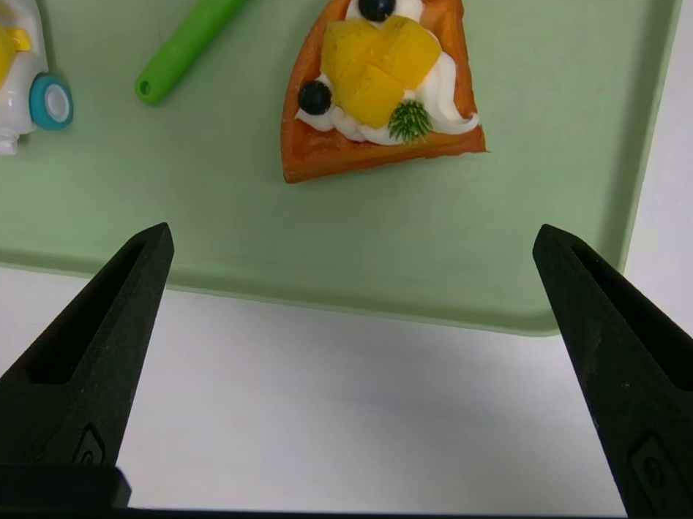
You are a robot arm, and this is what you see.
Which sits closer to the camera, the spot at (419, 76) or the spot at (631, 205), in this frame? Answer: the spot at (419, 76)
camera to the cake slice at (379, 91) distance pls Answer: roughly 16.5 cm
What's the z-distance of the spot at (167, 373) from the camera? Answer: roughly 25.3 cm
dist the spot at (167, 373) to the spot at (419, 76)? Answer: roughly 19.6 cm
what's the real distance the spot at (445, 307) to the cake slice at (379, 91) Answer: roughly 11.1 cm
If you measured from the camera, would the spot at (306, 131) or the spot at (445, 307) be closer? Answer: the spot at (306, 131)
